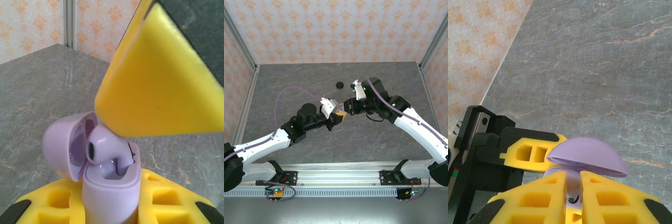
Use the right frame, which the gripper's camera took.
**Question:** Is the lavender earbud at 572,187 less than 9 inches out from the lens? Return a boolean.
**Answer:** True

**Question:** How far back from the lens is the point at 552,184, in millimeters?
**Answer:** Around 74 millimeters.

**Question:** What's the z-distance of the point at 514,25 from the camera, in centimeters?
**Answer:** Around 70.7 centimeters.

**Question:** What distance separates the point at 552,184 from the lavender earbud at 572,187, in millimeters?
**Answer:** Around 28 millimeters.

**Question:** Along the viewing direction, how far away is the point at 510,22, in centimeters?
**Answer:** Around 69.3 centimeters.

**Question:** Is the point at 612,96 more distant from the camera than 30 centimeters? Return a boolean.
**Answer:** True

